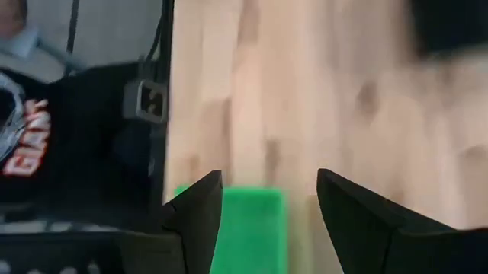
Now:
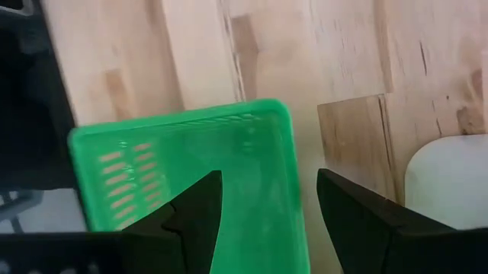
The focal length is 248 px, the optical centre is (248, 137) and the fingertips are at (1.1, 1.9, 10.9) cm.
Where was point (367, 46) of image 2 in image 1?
[334, 162]
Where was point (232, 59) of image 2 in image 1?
[263, 162]
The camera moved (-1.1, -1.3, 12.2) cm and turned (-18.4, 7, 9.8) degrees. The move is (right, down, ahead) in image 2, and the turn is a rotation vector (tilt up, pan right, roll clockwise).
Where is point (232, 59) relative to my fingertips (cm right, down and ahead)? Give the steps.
Same point in image 1: (263, 162)
Lens distortion: small
Corrected for the turn = (263, 162) rotated by (18.4, -7, -9.8) degrees = (230, 81)
Disparity in y = 81 − 59 = 22 px
Pixels from centre = 81 − 137 = -56 px
Depth = (focal length × move down − pixels from centre × move ahead) ÷ disparity = (248 × (-1.3) − (-56) × 12.2) ÷ 22 = (-322.4 − (-683.2)) ÷ 22 = 360.8 ÷ 22 = 16.4 cm
Right of the camera = (x − centre x) × depth ÷ focal length = (232 − 248) × 16.4 ÷ 248 = -1.1 cm
Down from the camera = (y − centre y) × depth ÷ focal length = (59 − 137) × 16.4 ÷ 248 = -5.2 cm
Offset = (right, down, depth) − fingertips = (-1.1, -5.2, 16.4) − (1.1, 1.9, 10.9) = (-2.2, -7.1, 5.5) cm
Between the fingers? no
